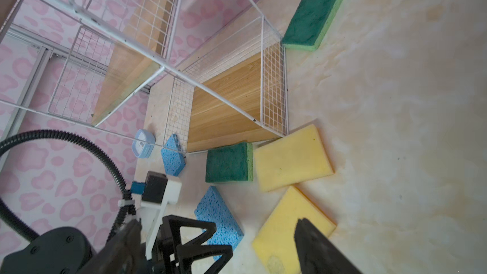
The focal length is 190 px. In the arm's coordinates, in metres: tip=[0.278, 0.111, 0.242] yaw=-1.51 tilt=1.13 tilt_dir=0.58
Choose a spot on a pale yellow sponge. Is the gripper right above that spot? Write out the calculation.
Pale yellow sponge: pixel (291, 161)
Where the gripper would land: (354, 224)
Gap right in the image: about -0.058 m
Gap up in the image: about 0.082 m
Image right, in the arm's axes = (cos(yaw), sin(yaw)) = (cos(-1.51), sin(-1.51)) = (0.061, -0.998)
Image up, in the arm's axes = (-sin(yaw), cos(yaw)) = (0.998, 0.061)
Move = gap right * image right + gap up * image up = -0.058 * (0.061, -0.998) + 0.082 * (0.998, 0.061) = (0.078, 0.063) m
New position = tip + move = (0.278, 0.111) + (0.078, 0.063) = (0.356, 0.174) m
Distance to move = sqrt(0.078^2 + 0.063^2) = 0.100 m
Lined up (within 0.02 m)? 0.100 >= 0.02, so no
